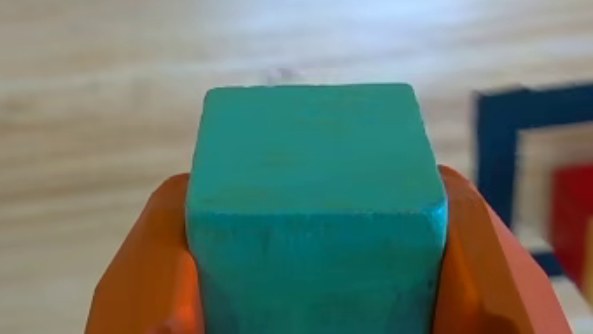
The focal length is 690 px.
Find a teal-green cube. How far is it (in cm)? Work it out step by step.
Pixel: (315, 200)
Edges: (187, 232), (444, 227)
Apparent size = √((444 - 187)² + (232 - 227)²) = 257 px
Physical size ≈ 4.0 cm
Depth = focal length × physical size / apparent size = 690 × 4.0 / 257 = 10.7 cm
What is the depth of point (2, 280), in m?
0.314
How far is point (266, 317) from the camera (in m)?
0.117
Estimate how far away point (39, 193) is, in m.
0.290
